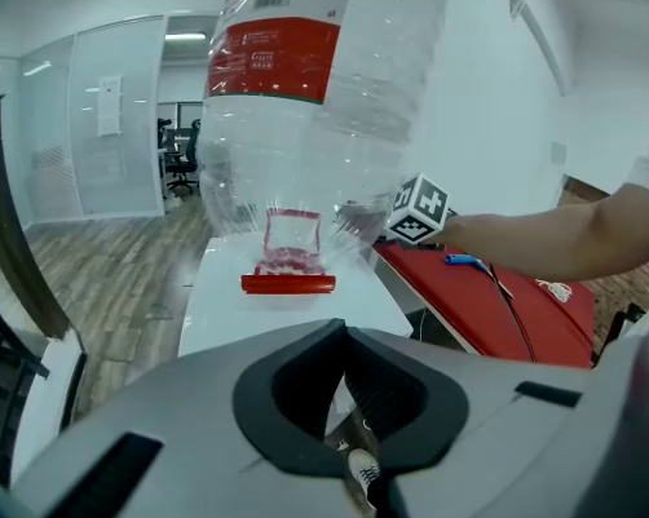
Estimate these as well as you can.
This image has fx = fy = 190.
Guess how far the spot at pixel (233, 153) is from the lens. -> 14.7 cm.
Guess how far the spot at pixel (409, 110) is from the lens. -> 13.7 cm.
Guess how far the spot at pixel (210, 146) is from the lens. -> 15.3 cm.
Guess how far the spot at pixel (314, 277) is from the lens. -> 22.1 cm.
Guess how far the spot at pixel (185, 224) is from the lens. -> 203.6 cm.
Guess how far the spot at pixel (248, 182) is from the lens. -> 15.9 cm.
